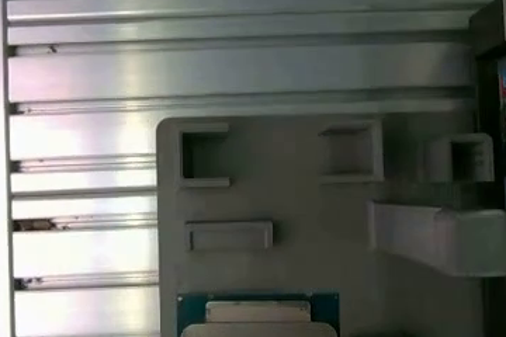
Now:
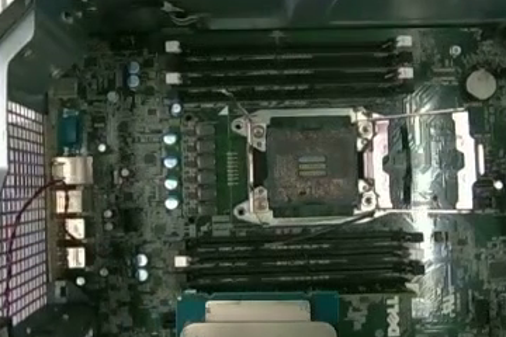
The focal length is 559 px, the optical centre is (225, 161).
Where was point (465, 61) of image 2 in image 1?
out of view
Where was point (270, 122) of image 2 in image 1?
out of view
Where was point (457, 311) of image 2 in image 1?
out of view
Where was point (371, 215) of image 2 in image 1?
out of view
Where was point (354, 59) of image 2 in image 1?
out of view
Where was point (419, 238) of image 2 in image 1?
out of view
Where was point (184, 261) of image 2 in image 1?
out of view
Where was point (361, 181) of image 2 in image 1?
out of view
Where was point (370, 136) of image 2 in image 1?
out of view
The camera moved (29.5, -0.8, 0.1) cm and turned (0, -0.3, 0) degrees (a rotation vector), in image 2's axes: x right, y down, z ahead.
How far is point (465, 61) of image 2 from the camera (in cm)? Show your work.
In image 1: out of view, so can't triangulate
Depth by eye ≈ 37.2 cm
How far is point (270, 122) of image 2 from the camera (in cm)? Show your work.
In image 1: out of view, so can't triangulate
Depth by eye ≈ 36.6 cm
